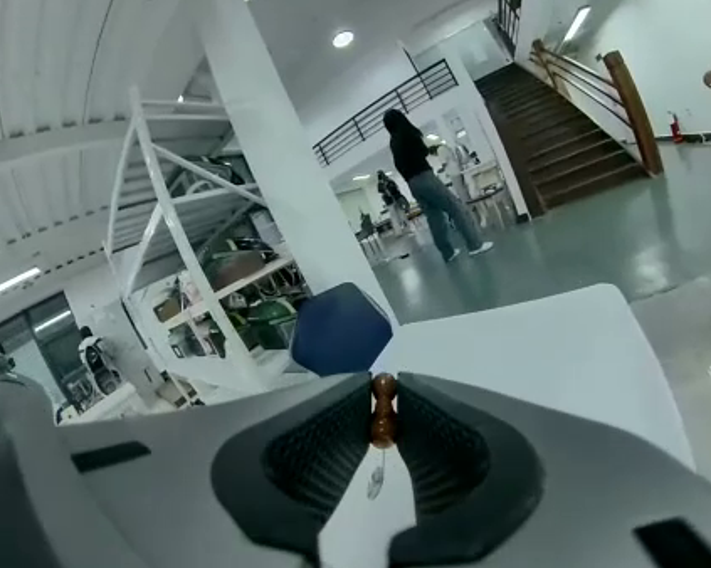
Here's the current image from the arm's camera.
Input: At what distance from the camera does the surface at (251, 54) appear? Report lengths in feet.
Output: 3.4ft
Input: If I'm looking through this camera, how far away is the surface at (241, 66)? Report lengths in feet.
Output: 3.3ft
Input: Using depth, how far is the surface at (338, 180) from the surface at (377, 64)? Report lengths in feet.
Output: 11.1ft
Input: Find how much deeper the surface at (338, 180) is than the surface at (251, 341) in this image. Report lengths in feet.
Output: 17.7ft
